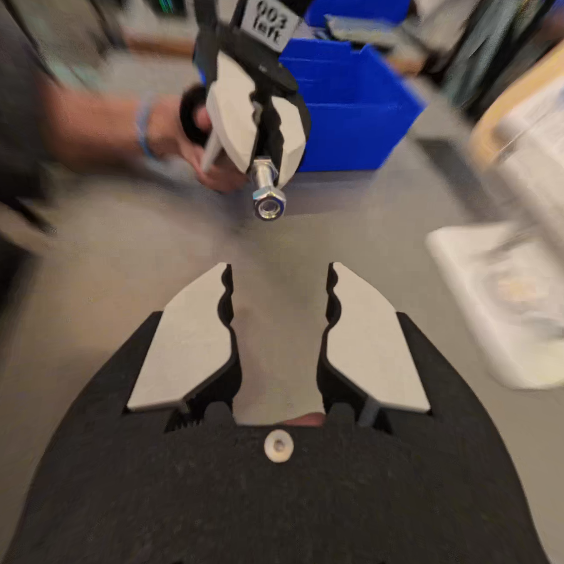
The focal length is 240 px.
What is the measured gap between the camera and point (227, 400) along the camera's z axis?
0.075 meters

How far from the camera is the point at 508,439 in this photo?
23.5cm

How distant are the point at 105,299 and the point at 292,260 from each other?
8.01 inches

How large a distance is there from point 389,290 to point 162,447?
0.295 m

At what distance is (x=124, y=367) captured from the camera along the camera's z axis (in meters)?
0.069

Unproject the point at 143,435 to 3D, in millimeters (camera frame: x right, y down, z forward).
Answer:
(-32, 35, 54)

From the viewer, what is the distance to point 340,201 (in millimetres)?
362

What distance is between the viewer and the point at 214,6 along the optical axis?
529mm

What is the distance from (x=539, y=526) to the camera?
0.674 ft

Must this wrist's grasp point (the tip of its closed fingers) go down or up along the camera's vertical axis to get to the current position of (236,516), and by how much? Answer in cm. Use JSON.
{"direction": "down", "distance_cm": 4.9}

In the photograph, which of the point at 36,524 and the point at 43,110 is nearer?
the point at 36,524

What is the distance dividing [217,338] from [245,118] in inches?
4.99

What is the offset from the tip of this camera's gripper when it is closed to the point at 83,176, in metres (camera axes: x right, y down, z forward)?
(-0.262, -0.129, 0.170)

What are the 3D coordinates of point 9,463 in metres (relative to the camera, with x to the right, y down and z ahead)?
(-0.192, 0.128, 0.167)

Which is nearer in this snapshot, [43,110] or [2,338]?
[2,338]

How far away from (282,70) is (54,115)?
266mm

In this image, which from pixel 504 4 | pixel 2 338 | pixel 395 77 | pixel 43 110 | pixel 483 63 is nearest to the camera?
pixel 2 338

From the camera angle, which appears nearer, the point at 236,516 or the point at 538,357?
the point at 236,516

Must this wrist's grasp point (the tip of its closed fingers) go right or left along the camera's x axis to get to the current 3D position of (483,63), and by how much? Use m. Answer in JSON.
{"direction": "right", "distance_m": 0.775}

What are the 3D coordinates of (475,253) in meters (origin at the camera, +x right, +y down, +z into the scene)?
(0.282, -0.041, 0.345)

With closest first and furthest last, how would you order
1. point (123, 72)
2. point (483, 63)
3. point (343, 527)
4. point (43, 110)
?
1. point (343, 527)
2. point (43, 110)
3. point (123, 72)
4. point (483, 63)

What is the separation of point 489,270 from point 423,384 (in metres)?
0.362

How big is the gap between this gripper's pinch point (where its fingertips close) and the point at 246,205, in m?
0.215

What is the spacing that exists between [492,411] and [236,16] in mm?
431

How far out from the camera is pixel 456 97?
1022mm

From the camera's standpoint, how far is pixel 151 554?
0.120 ft

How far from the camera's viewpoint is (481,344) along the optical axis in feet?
0.921
